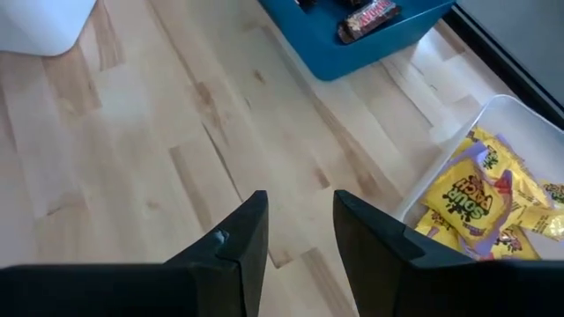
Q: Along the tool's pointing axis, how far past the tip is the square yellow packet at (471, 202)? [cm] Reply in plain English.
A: Along where the gripper points, the separation between its tips and the square yellow packet at (471, 202) is 12.1 cm.
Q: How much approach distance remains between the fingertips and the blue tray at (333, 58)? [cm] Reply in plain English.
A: Along the gripper's pointing direction, the blue tray at (333, 58) lies ahead of the fingertips by 21.6 cm.
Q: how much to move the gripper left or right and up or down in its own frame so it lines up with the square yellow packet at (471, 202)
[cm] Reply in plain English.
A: The sideways and vertical offset from the gripper's axis to the square yellow packet at (471, 202) is 15.3 cm right and 6.8 cm down.
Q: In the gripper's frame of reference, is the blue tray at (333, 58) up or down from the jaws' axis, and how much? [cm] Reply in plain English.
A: The vertical component of the blue tray at (333, 58)'s offset from the gripper axis, in the wrist image, is 4.6 cm up.
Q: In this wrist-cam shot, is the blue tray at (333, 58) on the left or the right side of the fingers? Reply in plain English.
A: To grasp the blue tray at (333, 58), the jaws have to slide right.
